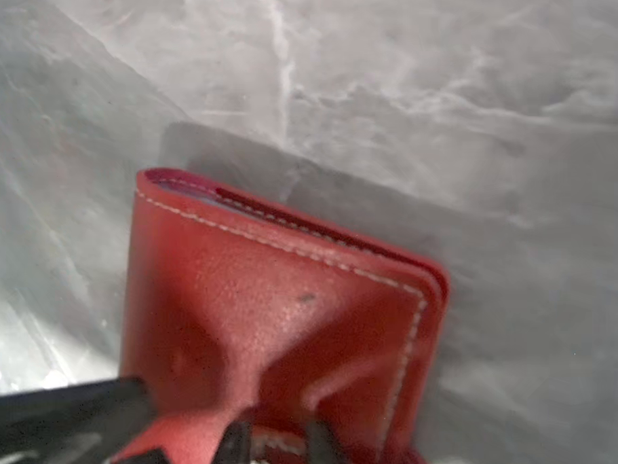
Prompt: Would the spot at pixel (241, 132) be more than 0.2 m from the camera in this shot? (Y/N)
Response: N

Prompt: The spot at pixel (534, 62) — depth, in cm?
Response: 8.3 cm

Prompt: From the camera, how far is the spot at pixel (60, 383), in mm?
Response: 162 mm

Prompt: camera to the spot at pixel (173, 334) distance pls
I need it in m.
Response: 0.107 m

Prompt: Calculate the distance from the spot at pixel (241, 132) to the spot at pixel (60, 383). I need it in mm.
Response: 115 mm

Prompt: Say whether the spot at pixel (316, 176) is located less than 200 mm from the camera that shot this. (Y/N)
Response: Y

